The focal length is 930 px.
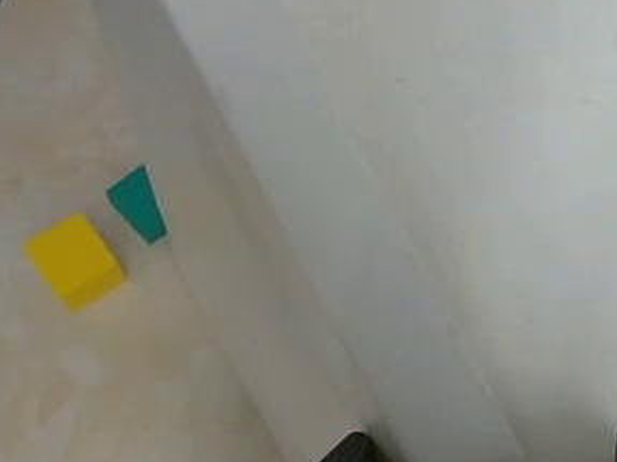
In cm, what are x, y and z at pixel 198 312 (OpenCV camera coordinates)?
(-4.3, 3.4, 39.3)

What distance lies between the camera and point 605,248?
0.165 m

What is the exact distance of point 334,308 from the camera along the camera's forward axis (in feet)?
0.416

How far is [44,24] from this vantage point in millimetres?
431

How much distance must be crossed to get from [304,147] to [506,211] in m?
0.052

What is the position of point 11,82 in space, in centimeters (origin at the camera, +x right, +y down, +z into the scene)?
(-11.8, -5.9, 42.2)

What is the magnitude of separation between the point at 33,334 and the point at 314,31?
25.2 centimetres

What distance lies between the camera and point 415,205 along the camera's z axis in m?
0.167

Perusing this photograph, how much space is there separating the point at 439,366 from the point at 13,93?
0.333 m

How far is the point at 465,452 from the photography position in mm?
123

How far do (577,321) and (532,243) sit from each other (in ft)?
0.053

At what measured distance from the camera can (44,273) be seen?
39.6 cm

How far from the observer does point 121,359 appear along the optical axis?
386 millimetres

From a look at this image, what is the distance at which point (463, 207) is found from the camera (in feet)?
0.547

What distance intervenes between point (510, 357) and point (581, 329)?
1.4cm

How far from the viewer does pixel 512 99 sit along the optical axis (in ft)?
0.562

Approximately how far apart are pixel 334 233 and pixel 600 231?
63 millimetres

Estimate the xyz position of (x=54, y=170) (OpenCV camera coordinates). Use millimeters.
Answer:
(-100, -23, 411)
